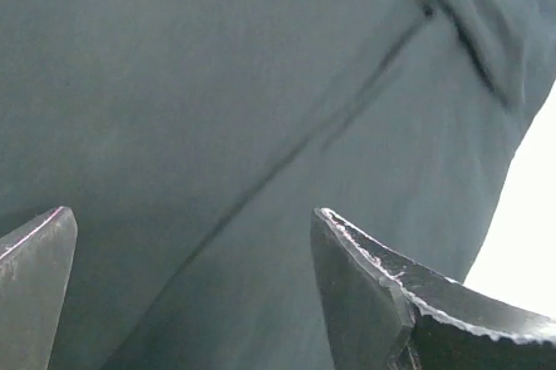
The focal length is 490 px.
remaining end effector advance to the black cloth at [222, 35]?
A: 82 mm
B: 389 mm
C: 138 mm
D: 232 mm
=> A: 82 mm
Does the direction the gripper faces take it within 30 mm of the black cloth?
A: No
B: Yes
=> B: Yes
